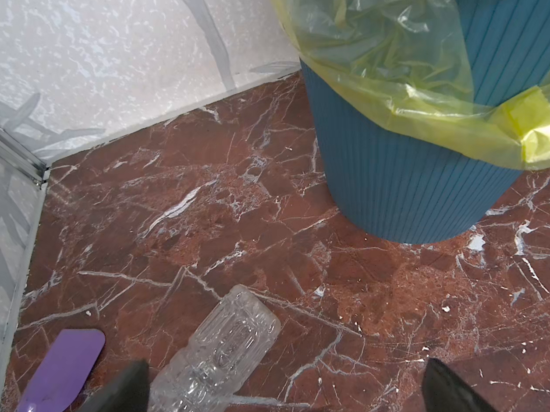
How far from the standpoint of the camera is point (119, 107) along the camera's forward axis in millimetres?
529

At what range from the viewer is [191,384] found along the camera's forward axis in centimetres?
23.9

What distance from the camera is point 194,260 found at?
36.6 centimetres

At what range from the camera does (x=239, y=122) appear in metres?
0.48

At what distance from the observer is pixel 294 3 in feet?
0.49

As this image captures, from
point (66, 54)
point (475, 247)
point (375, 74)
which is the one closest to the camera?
point (375, 74)

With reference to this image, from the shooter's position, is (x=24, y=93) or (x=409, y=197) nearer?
(x=409, y=197)

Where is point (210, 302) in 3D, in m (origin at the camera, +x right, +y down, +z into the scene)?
(-0.072, 0.103, 0.334)

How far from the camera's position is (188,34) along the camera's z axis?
0.47 metres

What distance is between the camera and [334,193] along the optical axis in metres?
0.35

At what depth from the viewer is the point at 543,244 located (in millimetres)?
289

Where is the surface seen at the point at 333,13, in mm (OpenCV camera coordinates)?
(27, -83, 136)

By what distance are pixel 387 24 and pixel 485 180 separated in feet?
0.50

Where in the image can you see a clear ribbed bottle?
(216, 358)

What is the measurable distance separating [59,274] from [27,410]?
15.5cm

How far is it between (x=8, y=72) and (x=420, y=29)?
0.56 meters

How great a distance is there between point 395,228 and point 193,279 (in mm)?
235

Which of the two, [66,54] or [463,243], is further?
[66,54]
